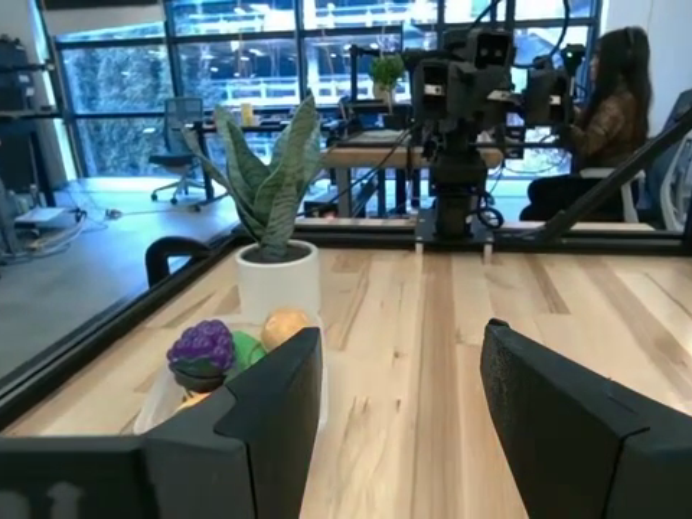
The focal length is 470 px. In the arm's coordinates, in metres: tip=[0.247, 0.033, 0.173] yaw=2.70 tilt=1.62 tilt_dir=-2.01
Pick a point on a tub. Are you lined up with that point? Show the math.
Tub: pixel (156, 401)
Spot straight below the gripper: below the picture
Gap right in the picture ≈ -0.151 m
Gap up in the picture ≈ 0.180 m
Picture right, in the arm's axes = (cos(yaw), sin(yaw)) = (cos(2.70), sin(2.70)) = (-0.904, 0.427)
Picture up, in the arm's axes = (-sin(yaw), cos(yaw)) = (-0.427, -0.904)
Move = gap right × picture right + gap up × picture up = -0.151 × (-0.904, 0.427) + 0.180 × (-0.427, -0.904) = (0.060, -0.227) m
New position = tip + move = (0.247, 0.033) + (0.060, -0.227) = (0.307, -0.194) m
Length of the move = √(0.060² + (-0.227)²) = 0.235 m
Lined up (within 0.02 m)? 0.235 ≥ 0.02, so no
